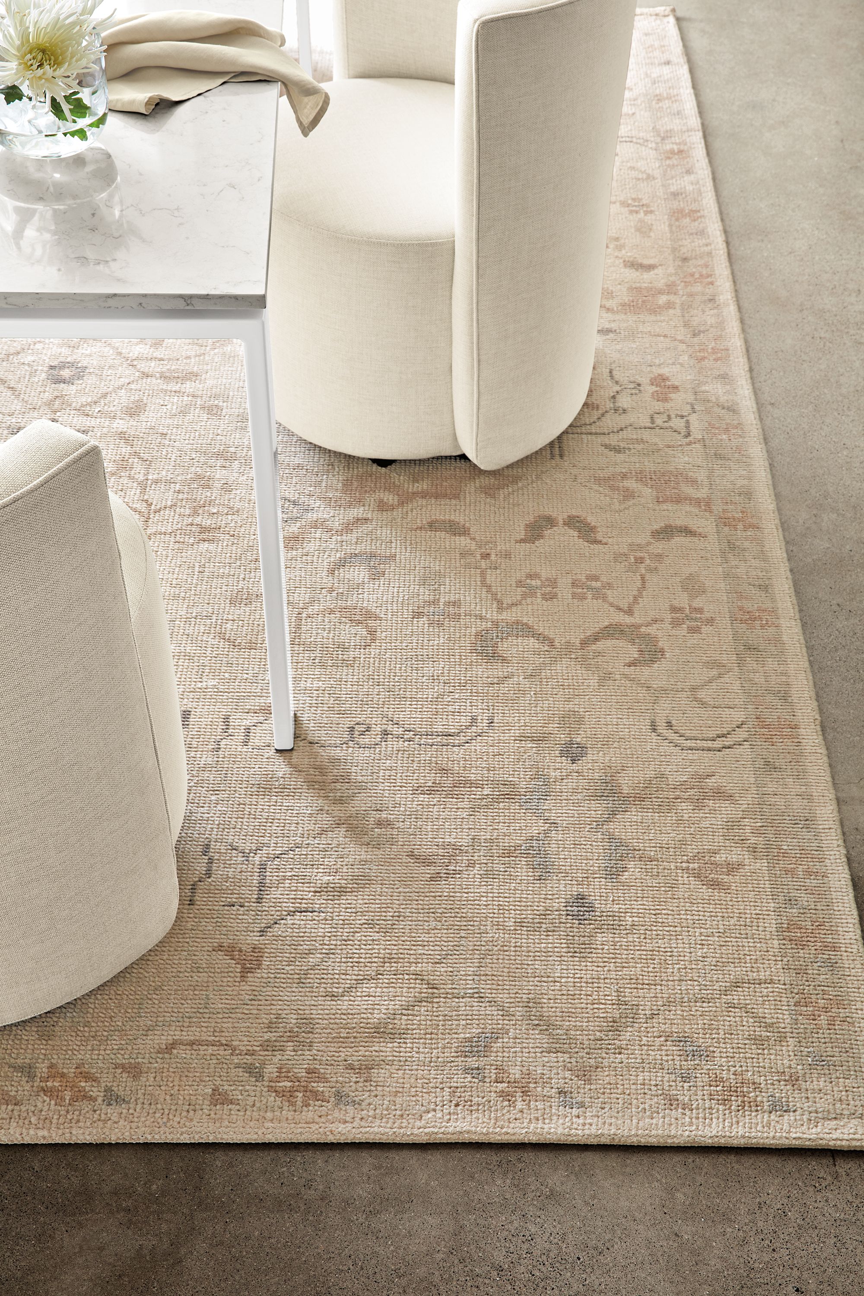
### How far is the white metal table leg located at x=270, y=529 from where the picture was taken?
2.33 metres

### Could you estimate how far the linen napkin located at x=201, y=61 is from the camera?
2.45 metres

